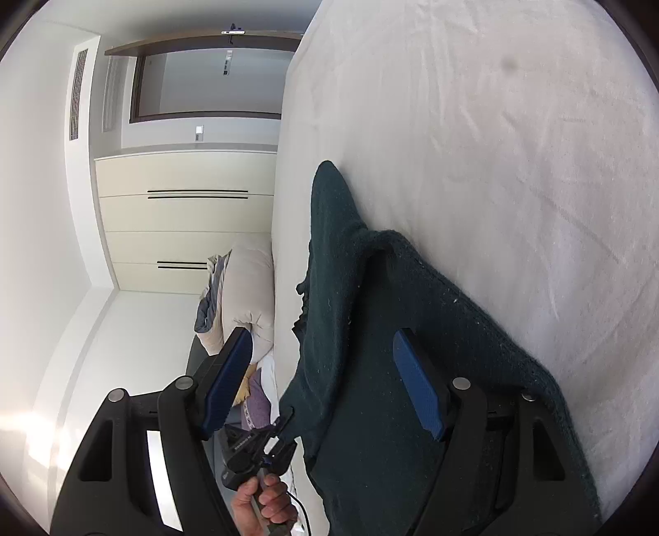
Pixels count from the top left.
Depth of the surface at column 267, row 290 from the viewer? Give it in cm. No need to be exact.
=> ~148 cm
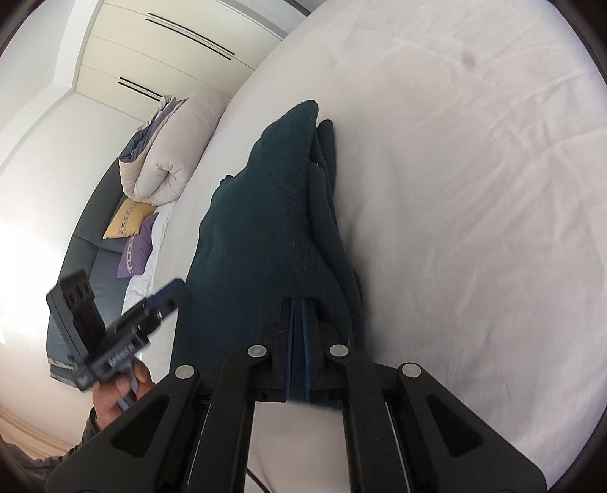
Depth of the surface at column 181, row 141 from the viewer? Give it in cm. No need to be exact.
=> ~104 cm
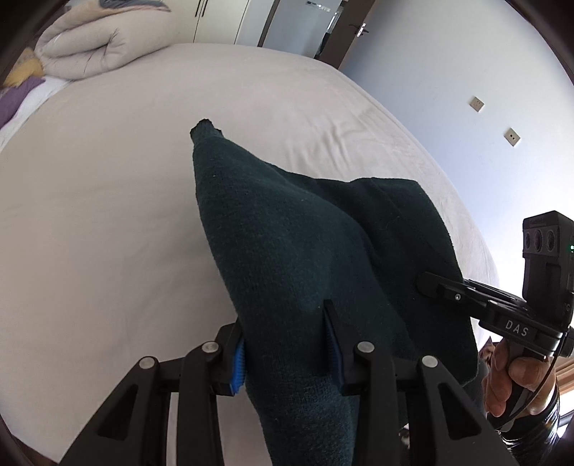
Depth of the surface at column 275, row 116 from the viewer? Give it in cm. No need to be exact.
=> ~40 cm
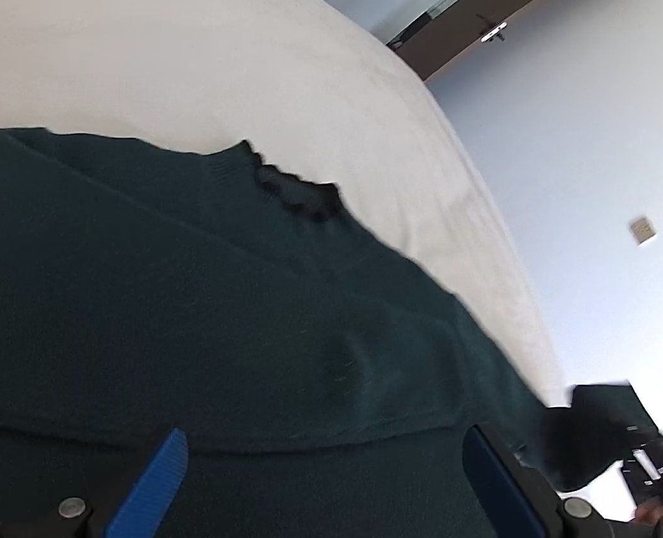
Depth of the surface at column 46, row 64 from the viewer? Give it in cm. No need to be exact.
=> ~22 cm
